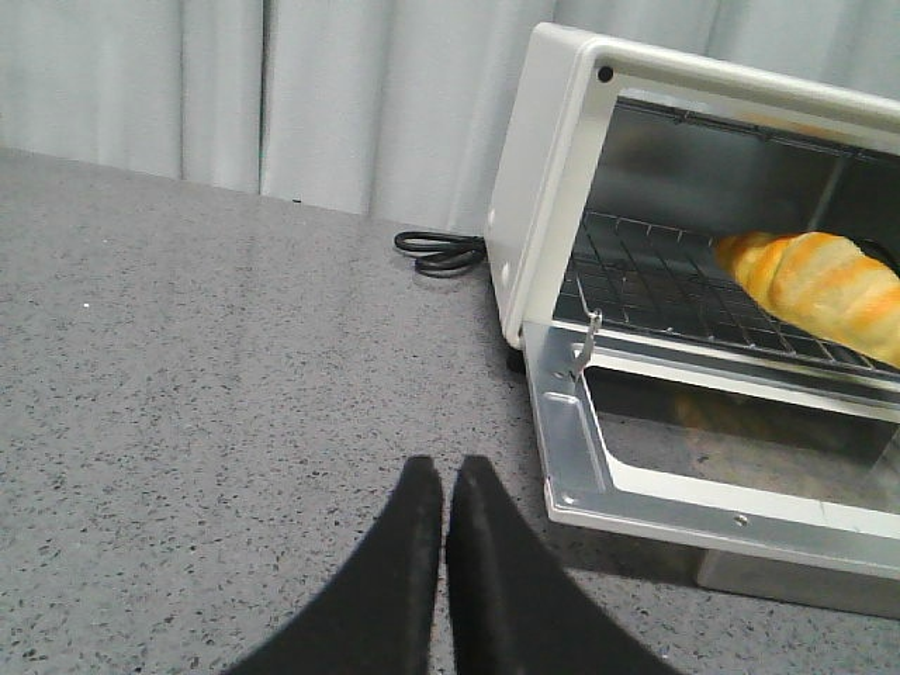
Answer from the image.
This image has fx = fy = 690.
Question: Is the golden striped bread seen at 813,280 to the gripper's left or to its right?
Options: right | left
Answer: right

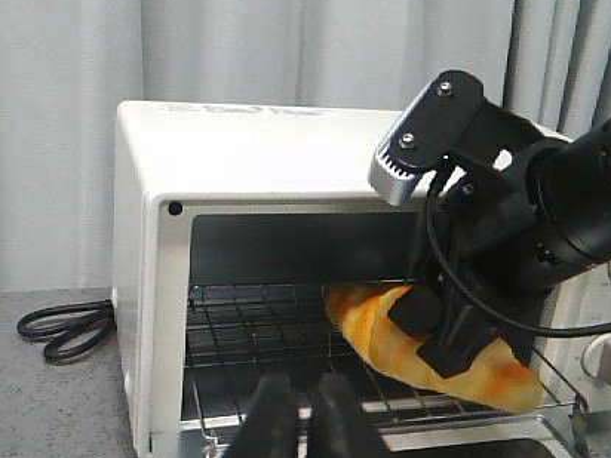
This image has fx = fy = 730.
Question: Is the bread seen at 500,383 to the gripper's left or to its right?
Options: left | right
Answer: right

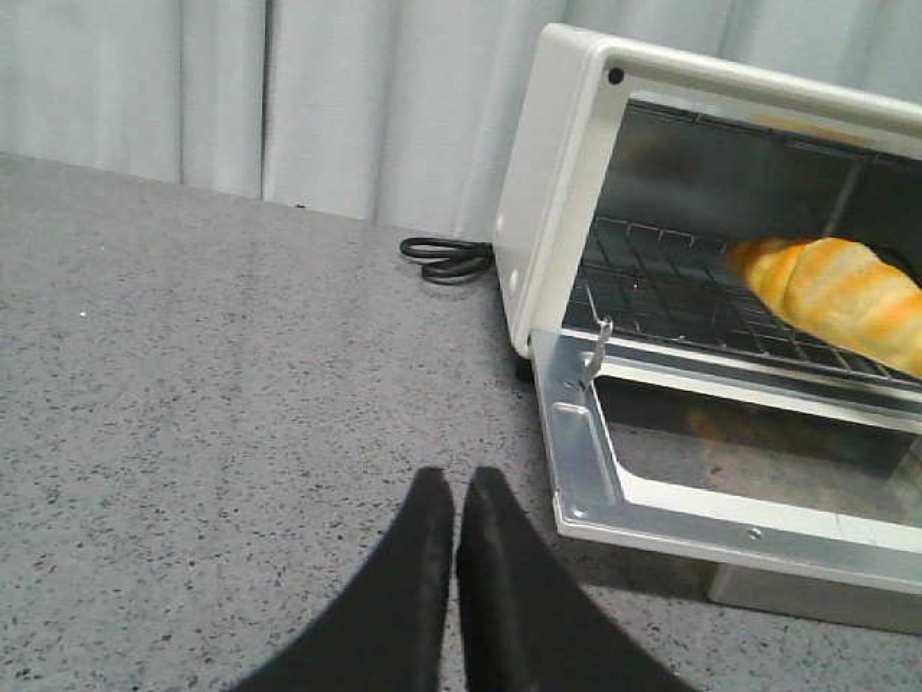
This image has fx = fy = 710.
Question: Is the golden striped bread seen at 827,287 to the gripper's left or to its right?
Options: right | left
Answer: right

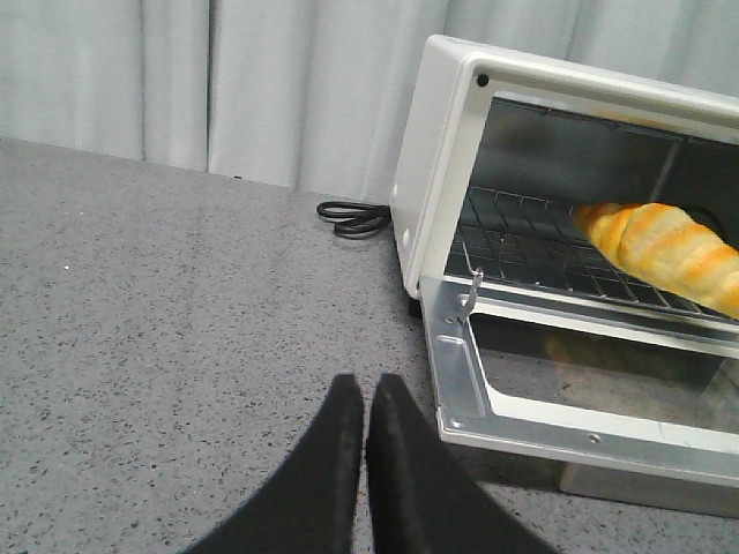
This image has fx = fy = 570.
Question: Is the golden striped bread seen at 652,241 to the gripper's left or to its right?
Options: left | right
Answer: right

